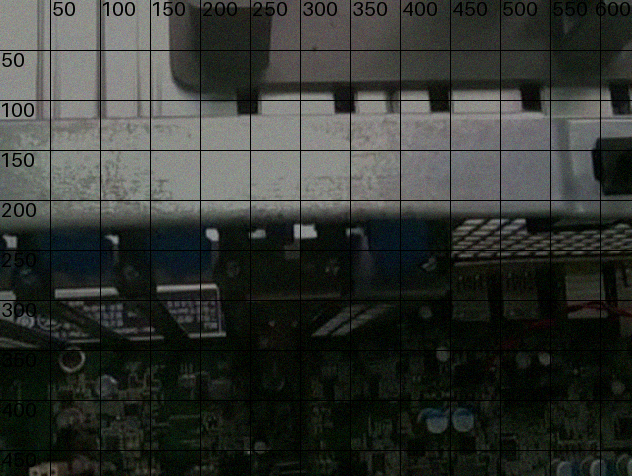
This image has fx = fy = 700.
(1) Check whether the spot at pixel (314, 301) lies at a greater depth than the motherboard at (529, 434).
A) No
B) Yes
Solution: A
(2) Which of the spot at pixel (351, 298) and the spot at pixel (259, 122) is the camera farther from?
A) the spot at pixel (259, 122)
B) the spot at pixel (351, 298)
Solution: B
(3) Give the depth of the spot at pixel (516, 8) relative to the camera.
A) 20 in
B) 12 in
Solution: B
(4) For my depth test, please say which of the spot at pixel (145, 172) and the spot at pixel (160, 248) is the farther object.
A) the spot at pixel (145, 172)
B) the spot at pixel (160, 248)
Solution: B
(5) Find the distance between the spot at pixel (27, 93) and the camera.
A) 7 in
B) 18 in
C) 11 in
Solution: C
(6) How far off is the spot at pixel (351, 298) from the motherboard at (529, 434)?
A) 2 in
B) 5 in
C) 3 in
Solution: B
